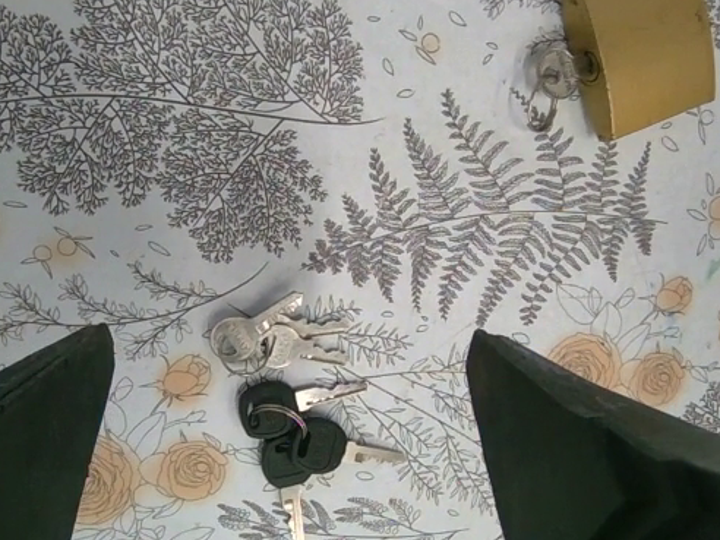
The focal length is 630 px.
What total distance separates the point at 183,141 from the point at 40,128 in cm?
5.0

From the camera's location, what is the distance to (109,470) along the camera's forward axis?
0.239 m

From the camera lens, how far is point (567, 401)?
10.2 cm

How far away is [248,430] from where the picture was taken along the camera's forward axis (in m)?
0.246

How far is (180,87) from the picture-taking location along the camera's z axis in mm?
223

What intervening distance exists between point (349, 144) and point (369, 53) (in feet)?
0.115

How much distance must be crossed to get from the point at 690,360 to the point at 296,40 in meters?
0.231

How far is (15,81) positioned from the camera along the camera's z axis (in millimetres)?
207

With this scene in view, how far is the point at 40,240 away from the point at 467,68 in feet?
0.577

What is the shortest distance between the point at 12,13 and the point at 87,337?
0.456ft

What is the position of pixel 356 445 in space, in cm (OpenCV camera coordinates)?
(-0.2, 7.3, 26.2)

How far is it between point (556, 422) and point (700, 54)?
0.710 feet

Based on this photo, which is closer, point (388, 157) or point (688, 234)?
point (388, 157)

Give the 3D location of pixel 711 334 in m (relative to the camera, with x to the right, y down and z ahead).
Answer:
(0.163, 0.030, 0.309)

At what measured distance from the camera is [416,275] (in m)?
0.262

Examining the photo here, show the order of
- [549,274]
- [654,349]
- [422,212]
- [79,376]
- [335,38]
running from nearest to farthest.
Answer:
[79,376], [335,38], [422,212], [549,274], [654,349]

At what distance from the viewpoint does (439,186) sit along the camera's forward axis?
258 mm

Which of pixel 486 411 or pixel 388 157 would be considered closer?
pixel 486 411

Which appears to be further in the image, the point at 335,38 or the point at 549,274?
the point at 549,274

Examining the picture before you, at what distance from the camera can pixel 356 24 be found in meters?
0.237

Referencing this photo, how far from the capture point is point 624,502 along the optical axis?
8.4cm

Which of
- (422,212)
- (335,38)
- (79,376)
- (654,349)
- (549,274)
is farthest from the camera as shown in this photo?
(654,349)

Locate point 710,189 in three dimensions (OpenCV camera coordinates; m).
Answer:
(0.155, -0.036, 0.295)
